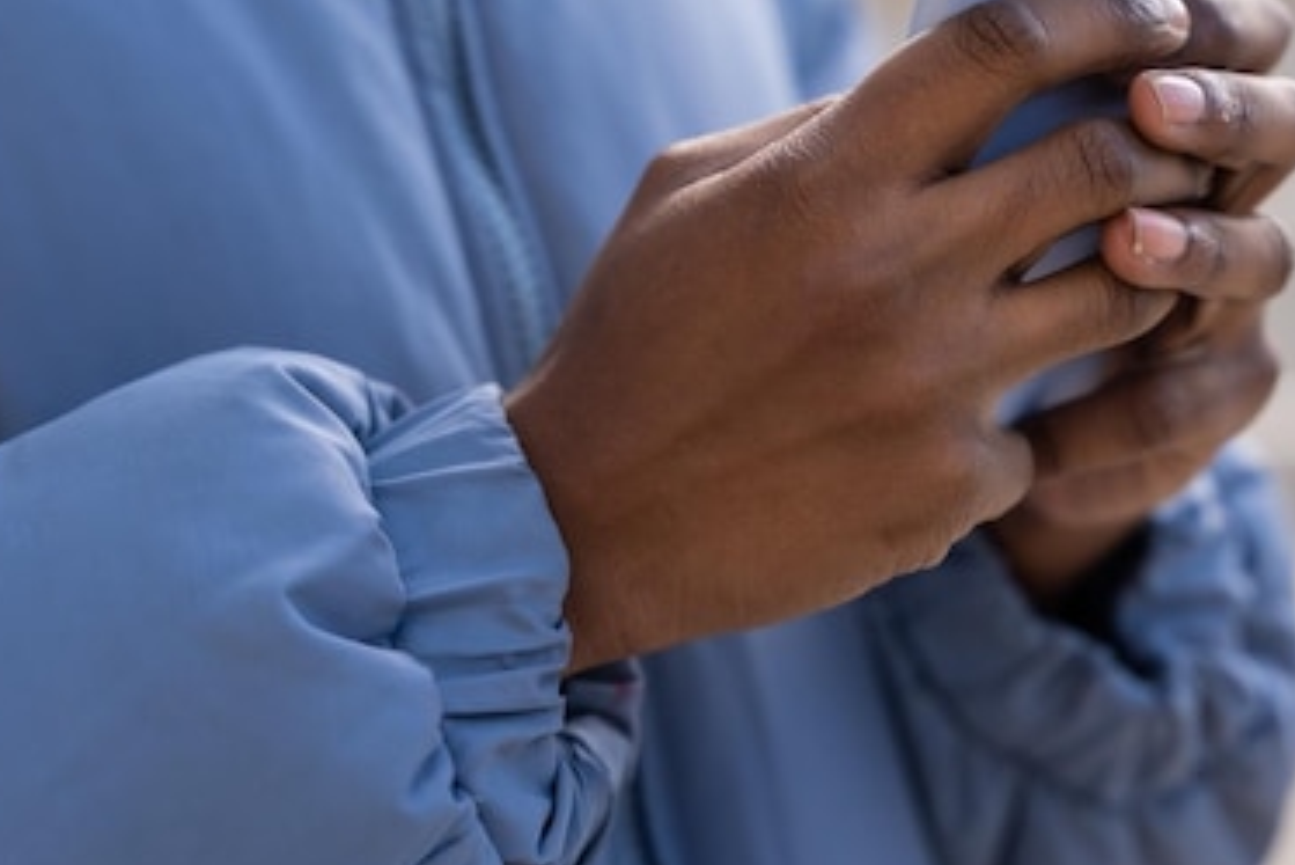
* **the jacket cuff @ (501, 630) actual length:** 0.093 m
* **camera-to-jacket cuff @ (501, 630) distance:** 0.871 m
